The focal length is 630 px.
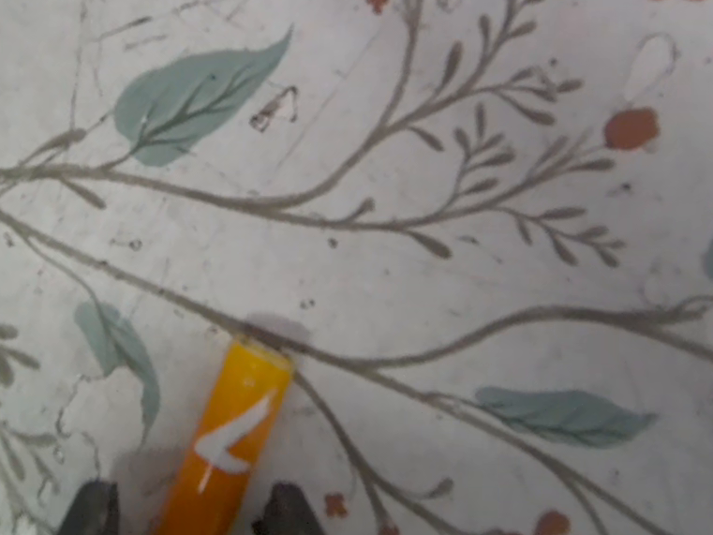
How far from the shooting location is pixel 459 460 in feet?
0.372

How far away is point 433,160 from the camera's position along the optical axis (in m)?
0.109

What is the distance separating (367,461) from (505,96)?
6.0 centimetres

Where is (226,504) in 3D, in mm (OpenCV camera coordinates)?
(-20, 32, 98)

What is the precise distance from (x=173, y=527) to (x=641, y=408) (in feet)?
0.252

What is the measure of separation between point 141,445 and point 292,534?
2.8 centimetres

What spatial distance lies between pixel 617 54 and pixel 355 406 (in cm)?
7.0

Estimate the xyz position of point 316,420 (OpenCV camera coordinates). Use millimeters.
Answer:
(-8, 22, 107)

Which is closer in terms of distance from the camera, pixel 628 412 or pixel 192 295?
pixel 192 295

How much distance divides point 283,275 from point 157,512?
0.040m

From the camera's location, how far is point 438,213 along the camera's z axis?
4.32 inches

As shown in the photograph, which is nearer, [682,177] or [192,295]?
[192,295]

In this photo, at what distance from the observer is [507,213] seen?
0.113m

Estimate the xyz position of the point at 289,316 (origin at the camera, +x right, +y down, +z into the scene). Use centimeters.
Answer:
(-1.2, 0.7, 10.4)

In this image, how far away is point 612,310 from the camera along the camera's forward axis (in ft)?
0.389

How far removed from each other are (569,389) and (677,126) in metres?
0.045

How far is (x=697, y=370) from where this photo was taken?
0.123m

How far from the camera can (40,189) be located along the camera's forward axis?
0.300 ft

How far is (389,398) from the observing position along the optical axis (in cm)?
11.0

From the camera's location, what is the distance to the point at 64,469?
96mm
